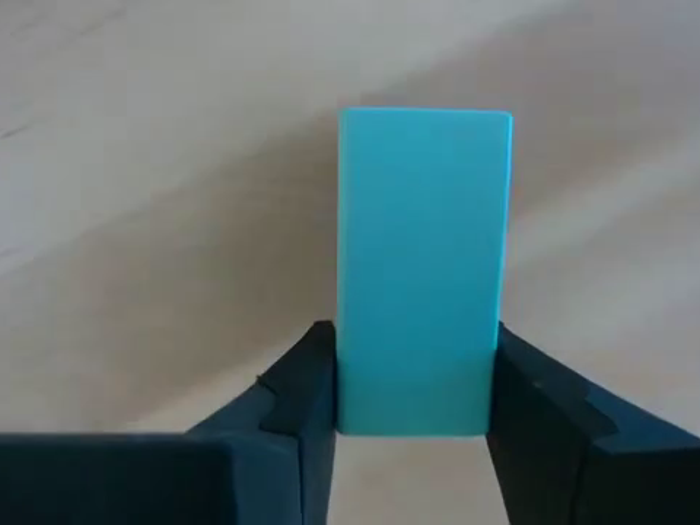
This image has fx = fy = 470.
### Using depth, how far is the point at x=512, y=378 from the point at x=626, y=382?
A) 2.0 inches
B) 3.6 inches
B) 3.6 inches

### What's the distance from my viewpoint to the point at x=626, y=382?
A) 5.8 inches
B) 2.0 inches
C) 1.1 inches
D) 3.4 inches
A) 5.8 inches

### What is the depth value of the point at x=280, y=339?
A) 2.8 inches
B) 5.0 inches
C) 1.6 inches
B) 5.0 inches

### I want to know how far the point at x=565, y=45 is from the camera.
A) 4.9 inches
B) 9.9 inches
A) 4.9 inches

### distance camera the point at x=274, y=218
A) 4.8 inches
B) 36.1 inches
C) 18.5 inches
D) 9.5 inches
A) 4.8 inches

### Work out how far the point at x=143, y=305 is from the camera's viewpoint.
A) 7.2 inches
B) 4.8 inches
B) 4.8 inches

